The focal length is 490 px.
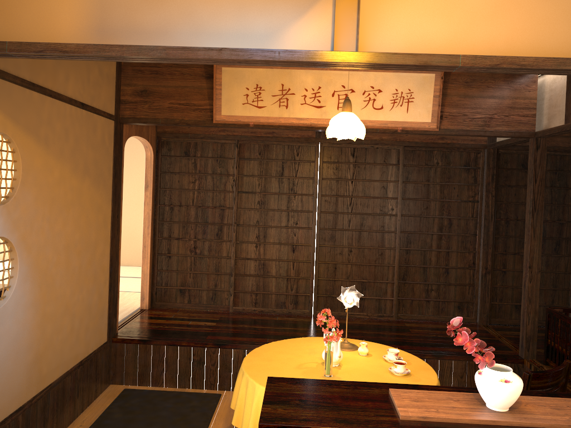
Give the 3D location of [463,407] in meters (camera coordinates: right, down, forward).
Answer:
(0.75, 0.88, 2.08)

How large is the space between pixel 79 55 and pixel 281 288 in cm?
399

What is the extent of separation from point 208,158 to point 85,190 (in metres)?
2.00

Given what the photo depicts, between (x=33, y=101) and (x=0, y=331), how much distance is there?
55.8 inches

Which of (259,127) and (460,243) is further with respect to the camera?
(460,243)

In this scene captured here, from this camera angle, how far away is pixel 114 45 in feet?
7.17

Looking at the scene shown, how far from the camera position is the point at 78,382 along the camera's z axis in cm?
394

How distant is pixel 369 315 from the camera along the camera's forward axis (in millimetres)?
5674

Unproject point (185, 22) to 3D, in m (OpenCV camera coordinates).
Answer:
(-0.46, -0.82, 2.27)

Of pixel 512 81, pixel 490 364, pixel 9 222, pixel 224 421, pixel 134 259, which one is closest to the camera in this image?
pixel 490 364

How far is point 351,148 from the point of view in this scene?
5673mm

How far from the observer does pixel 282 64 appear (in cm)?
223

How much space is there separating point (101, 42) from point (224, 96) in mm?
2224

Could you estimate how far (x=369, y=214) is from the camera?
5659 mm

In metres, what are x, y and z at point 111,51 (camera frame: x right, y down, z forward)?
(-0.77, -0.66, 2.19)

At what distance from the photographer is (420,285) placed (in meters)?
5.71

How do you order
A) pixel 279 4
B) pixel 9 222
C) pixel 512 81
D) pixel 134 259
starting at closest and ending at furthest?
pixel 279 4
pixel 9 222
pixel 512 81
pixel 134 259

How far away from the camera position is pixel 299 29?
225 cm

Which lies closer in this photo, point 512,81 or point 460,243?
point 512,81

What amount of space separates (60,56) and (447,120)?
3334 mm

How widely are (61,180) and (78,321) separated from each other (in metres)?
1.16

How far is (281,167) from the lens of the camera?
571 centimetres

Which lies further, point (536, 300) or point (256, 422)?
point (536, 300)
